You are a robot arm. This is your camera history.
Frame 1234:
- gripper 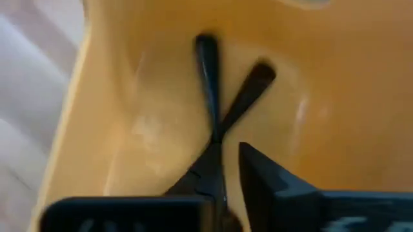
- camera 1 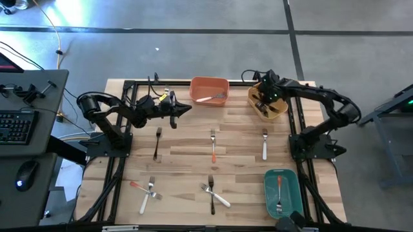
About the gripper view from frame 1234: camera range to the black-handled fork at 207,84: 13.9cm.
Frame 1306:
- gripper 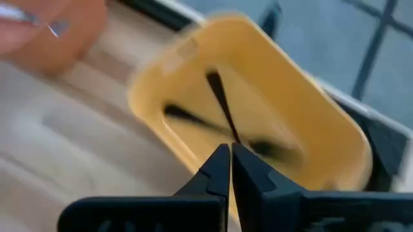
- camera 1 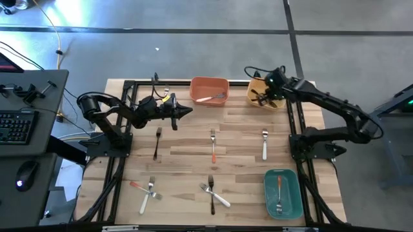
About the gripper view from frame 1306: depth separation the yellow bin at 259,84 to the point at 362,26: 99.3cm.
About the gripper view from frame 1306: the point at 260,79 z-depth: 24.1cm.
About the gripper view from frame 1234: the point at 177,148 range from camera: 14.0cm.
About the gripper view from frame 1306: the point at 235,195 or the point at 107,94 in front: The point at 235,195.
